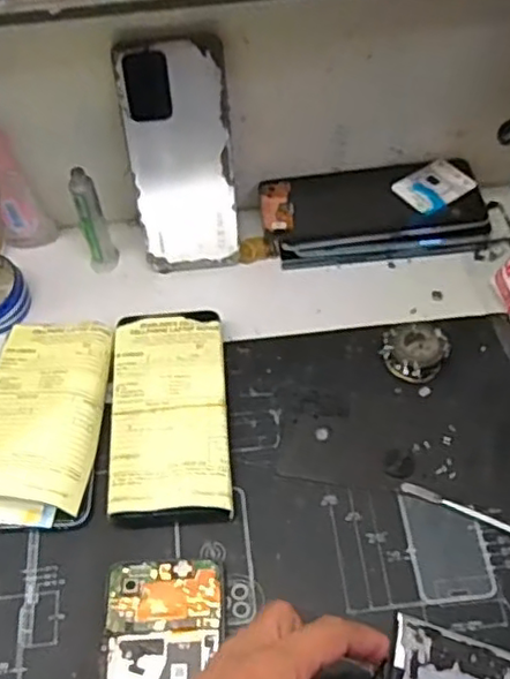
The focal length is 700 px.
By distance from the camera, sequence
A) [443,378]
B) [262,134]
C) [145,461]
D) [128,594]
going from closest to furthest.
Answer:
[128,594] < [145,461] < [443,378] < [262,134]

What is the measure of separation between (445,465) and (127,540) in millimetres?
212

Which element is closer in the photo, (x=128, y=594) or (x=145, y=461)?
(x=128, y=594)

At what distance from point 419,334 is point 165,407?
0.601 ft

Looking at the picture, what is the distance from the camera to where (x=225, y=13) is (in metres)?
0.491

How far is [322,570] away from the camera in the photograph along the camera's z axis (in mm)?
420

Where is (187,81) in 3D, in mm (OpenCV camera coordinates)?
(-46, -173, 505)

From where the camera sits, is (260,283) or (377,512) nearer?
(377,512)

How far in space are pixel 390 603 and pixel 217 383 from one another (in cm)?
18.4

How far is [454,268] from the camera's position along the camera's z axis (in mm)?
565

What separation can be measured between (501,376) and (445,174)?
17.8 centimetres

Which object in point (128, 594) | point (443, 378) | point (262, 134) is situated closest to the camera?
point (128, 594)

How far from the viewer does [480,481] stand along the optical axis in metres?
0.449

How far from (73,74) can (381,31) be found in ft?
0.697

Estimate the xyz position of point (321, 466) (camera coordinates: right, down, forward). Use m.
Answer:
(0.044, 0.085, 0.463)

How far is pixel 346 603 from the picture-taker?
0.405 meters

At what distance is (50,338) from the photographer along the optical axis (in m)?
0.519

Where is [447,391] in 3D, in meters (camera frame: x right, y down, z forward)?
(0.135, 0.037, 0.493)

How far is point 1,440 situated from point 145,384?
0.102 meters

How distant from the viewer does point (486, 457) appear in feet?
1.512

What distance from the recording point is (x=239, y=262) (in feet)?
1.900

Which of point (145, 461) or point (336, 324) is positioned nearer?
point (145, 461)

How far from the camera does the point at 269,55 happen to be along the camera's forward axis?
20.24 inches
